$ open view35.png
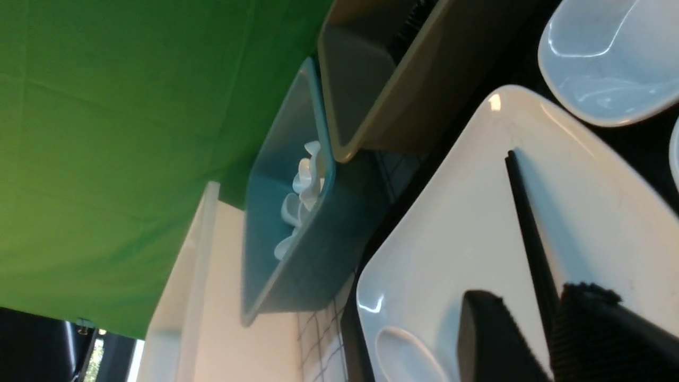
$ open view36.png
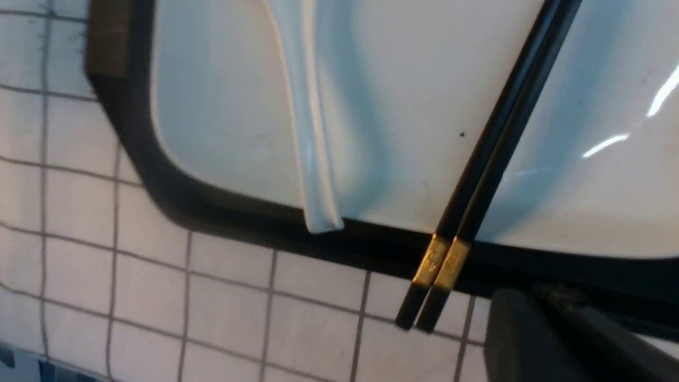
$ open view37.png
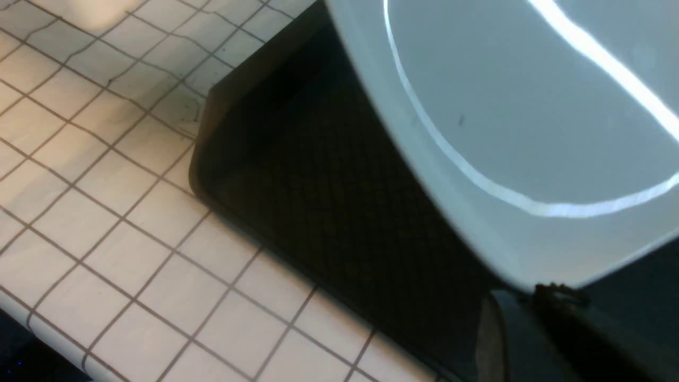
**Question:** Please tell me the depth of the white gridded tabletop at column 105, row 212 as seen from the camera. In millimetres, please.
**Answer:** 352 mm

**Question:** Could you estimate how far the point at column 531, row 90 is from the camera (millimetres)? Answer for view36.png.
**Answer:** 183 mm

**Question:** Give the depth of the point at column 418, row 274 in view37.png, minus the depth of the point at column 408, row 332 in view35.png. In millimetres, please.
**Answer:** -55 mm

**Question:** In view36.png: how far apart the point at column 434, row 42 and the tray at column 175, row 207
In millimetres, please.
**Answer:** 143 mm

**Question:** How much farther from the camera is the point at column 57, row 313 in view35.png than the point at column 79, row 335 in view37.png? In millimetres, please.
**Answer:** 587 mm

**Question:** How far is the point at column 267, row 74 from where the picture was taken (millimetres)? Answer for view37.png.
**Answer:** 382 mm

